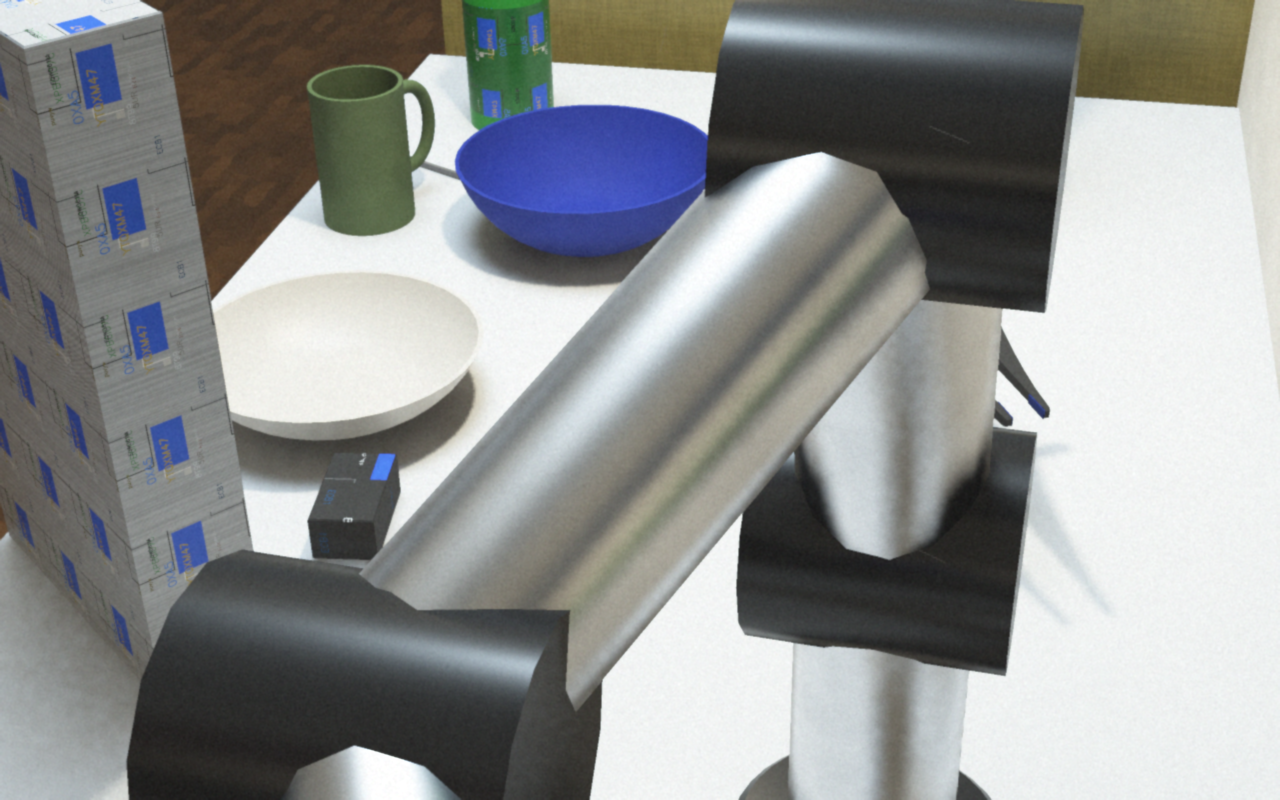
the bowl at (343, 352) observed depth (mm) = 1114
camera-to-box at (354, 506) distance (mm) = 936
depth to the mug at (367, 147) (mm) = 1226
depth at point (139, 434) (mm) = 770
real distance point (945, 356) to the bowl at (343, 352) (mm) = 646
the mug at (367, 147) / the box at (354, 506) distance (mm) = 372
